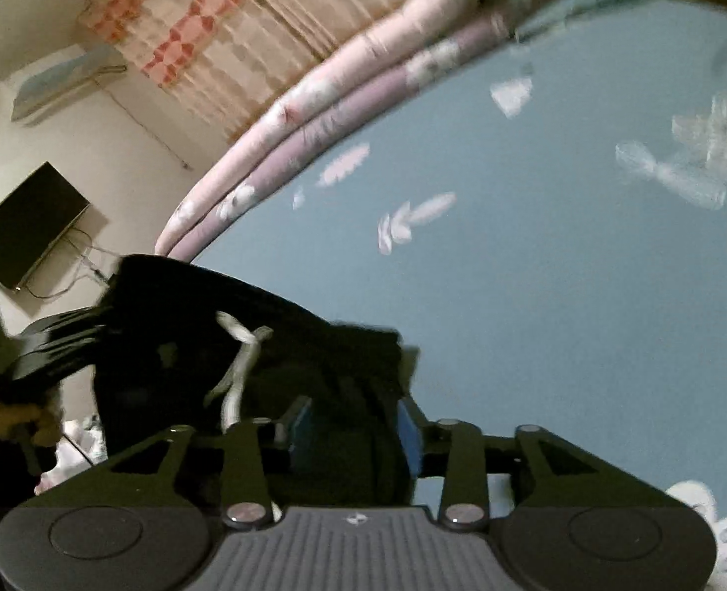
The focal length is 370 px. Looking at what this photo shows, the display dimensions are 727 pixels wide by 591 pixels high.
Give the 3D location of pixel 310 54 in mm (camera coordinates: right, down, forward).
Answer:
(-334, -1553, 1996)

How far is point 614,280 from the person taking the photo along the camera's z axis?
0.211 meters

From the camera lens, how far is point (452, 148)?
491 millimetres

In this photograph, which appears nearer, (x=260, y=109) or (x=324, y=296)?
(x=324, y=296)

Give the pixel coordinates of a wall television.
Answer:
[23, 228]

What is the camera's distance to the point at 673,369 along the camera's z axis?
150mm

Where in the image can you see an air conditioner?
(57,79)

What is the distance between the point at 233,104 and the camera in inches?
91.12

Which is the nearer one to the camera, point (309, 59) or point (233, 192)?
point (233, 192)

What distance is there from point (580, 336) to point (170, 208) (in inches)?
101.58

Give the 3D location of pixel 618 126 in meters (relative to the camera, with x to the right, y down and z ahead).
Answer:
(0.266, -0.183, 0.292)

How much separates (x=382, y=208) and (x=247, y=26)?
2243mm

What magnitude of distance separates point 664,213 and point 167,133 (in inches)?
118.21

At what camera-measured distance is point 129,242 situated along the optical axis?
1.944m

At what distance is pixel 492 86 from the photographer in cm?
56.1

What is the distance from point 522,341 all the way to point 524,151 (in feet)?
0.820

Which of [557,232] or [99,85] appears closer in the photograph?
[557,232]

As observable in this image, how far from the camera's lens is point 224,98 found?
2281mm

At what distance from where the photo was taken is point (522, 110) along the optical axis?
43.5 cm
